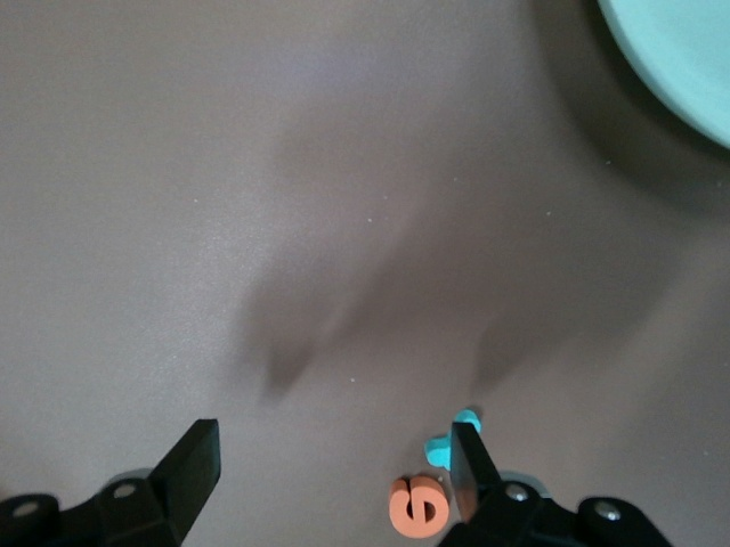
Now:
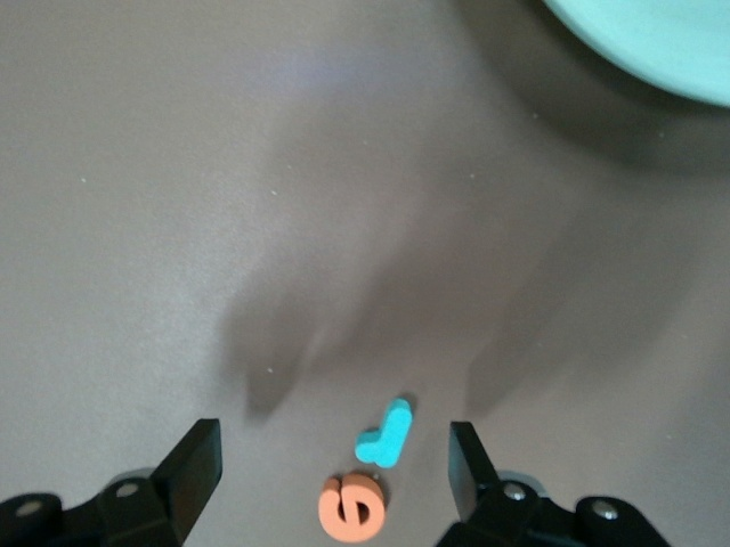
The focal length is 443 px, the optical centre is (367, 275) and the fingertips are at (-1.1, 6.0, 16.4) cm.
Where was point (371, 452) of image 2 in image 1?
[442, 458]
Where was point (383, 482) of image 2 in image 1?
[446, 484]
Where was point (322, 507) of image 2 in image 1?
[392, 506]
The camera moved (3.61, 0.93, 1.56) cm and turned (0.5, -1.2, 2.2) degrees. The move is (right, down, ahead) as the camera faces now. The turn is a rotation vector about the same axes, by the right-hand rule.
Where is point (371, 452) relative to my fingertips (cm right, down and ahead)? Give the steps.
In image 1: (442, 458)
Lens distortion: small
Corrected for the turn = (442, 458) rotated by (-0.5, 1.2, -2.2) degrees = (459, 460)
Shift in x = 459 - 371 = 88 px
Pixels from centre = 459 - 367 = 92 px
Depth = (focal length * move right - pixels from centre * move ahead) / shift = (443 * 3.61 - 92 * 1.56) / 88 = (1599.23 - 143.52) / 88 = 1455.71 / 88 = 16.5 cm
Right of the camera = (x - centre x) * depth / focal length = (371 - 367) * 16.5 / 443 = 0.1 cm
Down from the camera = (y - centre y) * depth / focal length = (452 - 275) * 16.5 / 443 = 6.6 cm
From the fingertips = (right, down, depth) - fingertips = (0.1, 6.6, 16.5) - (-1.1, 6.0, 16.4) = (1.2, 0.6, 0.1) cm
Would closing now pinch that exact spot? yes
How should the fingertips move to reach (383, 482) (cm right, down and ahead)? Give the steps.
In image 1: (446, 484)
Lens distortion: small
Corrected for the turn = (446, 484) rotated by (-0.5, 1.2, -2.2) degrees = (464, 486)
Shift in x = 464 - 383 = 81 px
Pixels from centre = 464 - 367 = 97 px
Depth = (focal length * move right - pixels from centre * move ahead) / shift = (443 * 3.61 - 97 * 1.56) / 81 = (1599.23 - 151.32) / 81 = 1447.91 / 81 = 17.9 cm
Right of the camera = (x - centre x) * depth / focal length = (383 - 367) * 17.9 / 443 = 0.6 cm
Down from the camera = (y - centre y) * depth / focal length = (482 - 275) * 17.9 / 443 = 8.4 cm
From the fingertips = (right, down, depth) - fingertips = (0.6, 8.4, 17.9) - (-1.1, 6.0, 16.4) = (1.7, 2.4, 1.5) cm
Would closing now pinch that exact spot? no
